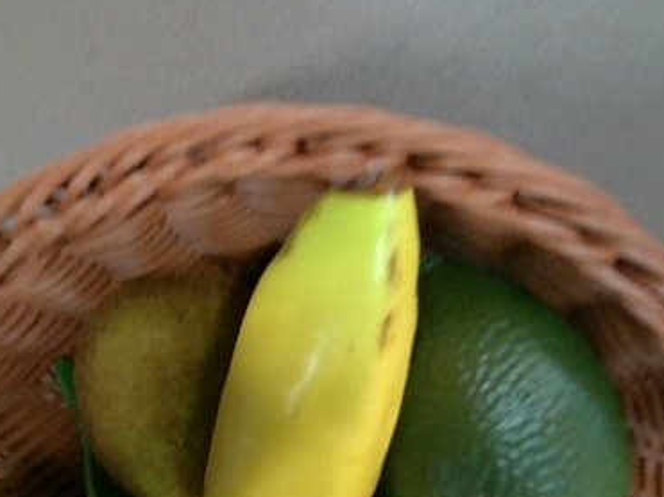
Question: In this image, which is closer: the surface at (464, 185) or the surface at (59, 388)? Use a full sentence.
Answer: The surface at (464, 185) and the surface at (59, 388) differ in depth, and the closer of them is the surface at (464, 185).

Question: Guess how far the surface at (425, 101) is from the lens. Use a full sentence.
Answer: The image puts the surface at (425, 101) at a depth of 211 millimeters.

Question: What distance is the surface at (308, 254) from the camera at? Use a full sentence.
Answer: The camera is separated from the surface at (308, 254) by 137 millimeters.

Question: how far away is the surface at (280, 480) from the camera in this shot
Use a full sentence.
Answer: Relative to the camera, the surface at (280, 480) sits at a depth of 129 millimeters.

